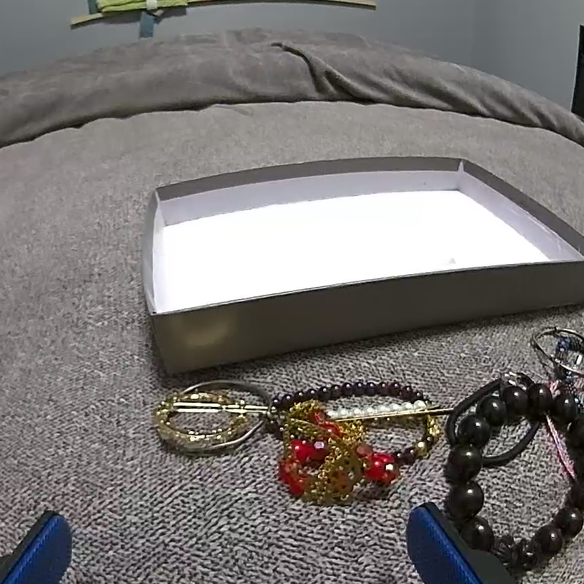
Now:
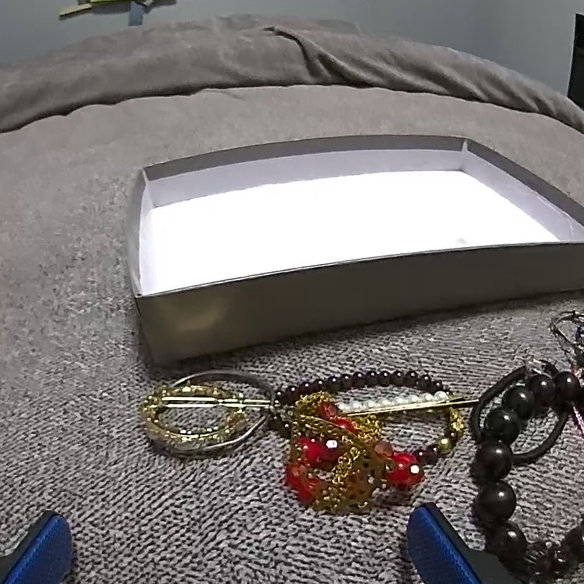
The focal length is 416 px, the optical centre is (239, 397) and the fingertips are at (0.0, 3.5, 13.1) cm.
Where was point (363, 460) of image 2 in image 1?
[345, 459]
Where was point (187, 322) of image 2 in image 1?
[197, 338]
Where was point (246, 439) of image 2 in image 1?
[245, 440]
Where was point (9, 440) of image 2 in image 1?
[35, 439]
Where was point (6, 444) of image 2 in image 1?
[33, 442]
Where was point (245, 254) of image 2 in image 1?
[251, 274]
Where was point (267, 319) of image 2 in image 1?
[269, 336]
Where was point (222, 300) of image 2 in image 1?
[229, 318]
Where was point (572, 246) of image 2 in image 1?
[555, 265]
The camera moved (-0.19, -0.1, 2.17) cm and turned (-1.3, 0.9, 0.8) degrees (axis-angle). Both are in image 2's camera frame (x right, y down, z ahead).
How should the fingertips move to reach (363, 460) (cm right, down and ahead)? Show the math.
Match in image 1: (345, 459)
Lens distortion: small
Without the rotation = (345, 459) rotated by (1.3, -0.9, -0.8) degrees = (339, 448)
Disparity in x = 339 - 363 = -24 px
Pixels from centre = 339 - 239 = 100 px
Depth = (focal length * move right - pixels from centre * move ahead) / disparity = (416 * (-0.19) - 100 * 2.17) / (-24) = (-79.04 - 217) / (-24) = -296.04 / (-24) = 12.3 cm
Right of the camera = (x - centre x) * depth / focal length = (363 - 239) * 12.3 / 416 = 3.7 cm
Down from the camera = (y - centre y) * depth / focal length = (460 - 397) * 12.3 / 416 = 1.9 cm
From the fingertips = (right, down, depth) - fingertips = (3.7, 1.9, 12.3) - (0.0, 3.5, 13.1) = (3.7, -1.6, -0.8) cm
If I closed now, would that point be between the fingertips? maybe
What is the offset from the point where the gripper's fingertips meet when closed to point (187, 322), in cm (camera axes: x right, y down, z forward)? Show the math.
Match in image 1: (197, 338)
Lens distortion: small
Without the rotation = (197, 338) rotated by (1.3, -0.9, -0.8) degrees = (189, 329)
Disparity in y = 329 - 322 = 7 px, too small to triangulate
Depth by eye: about 15.7 cm
Right of the camera = (x - centre x) * depth / focal length = (187 - 239) * 15.7 / 416 = -2.0 cm
Down from the camera = (y - centre y) * depth / focal length = (322 - 397) * 15.7 / 416 = -2.8 cm
From the fingertips = (right, down, depth) - fingertips = (-2.0, -2.8, 15.7) - (0.0, 3.5, 13.1) = (-2.0, -6.3, 2.6) cm
If I closed now, would that point be between the fingertips? no
